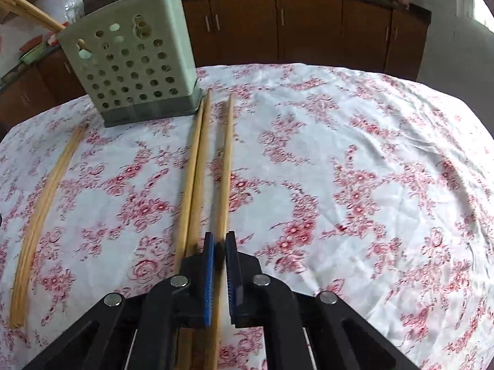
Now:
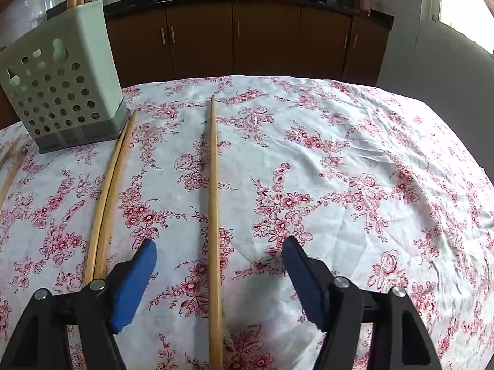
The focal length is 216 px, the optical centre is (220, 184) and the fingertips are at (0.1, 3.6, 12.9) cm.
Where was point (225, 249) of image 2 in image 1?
[313, 212]
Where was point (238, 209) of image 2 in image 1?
[320, 180]
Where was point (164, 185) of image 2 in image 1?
[251, 156]
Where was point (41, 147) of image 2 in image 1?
[108, 121]
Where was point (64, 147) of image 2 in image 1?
[135, 121]
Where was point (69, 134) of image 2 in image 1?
[143, 108]
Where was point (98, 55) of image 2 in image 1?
[180, 34]
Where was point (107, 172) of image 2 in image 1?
[192, 143]
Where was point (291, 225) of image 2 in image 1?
[363, 196]
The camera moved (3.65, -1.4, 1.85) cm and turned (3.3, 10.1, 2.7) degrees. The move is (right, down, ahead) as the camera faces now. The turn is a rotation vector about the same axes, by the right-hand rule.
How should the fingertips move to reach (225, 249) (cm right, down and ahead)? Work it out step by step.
In image 1: (313, 212)
Lens distortion: too large to triangulate
Estimated depth ≈ 12.7 cm
Right of the camera = (x − centre x) × depth ÷ focal length = (225 − 220) × 12.7 ÷ 216 = 0.3 cm
Down from the camera = (y − centre y) × depth ÷ focal length = (249 − 184) × 12.7 ÷ 216 = 3.8 cm
From the fingertips = (right, down, depth) − fingertips = (0.3, 3.8, 12.7) − (0.1, 3.6, 12.9) = (0.2, 0.2, -0.2) cm
Is that point where the fingertips would close? yes
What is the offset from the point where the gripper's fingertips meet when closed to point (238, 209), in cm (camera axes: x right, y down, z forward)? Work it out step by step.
In image 1: (320, 180)
Lens distortion: too large to triangulate
Estimated depth ≈ 14.6 cm
Right of the camera = (x − centre x) × depth ÷ focal length = (238 − 220) × 14.6 ÷ 216 = 1.2 cm
Down from the camera = (y − centre y) × depth ÷ focal length = (209 − 184) × 14.6 ÷ 216 = 1.7 cm
From the fingertips = (right, down, depth) − fingertips = (1.2, 1.7, 14.6) − (0.1, 3.6, 12.9) = (1.1, -1.9, 1.7) cm
Is that point where the fingertips would close? no
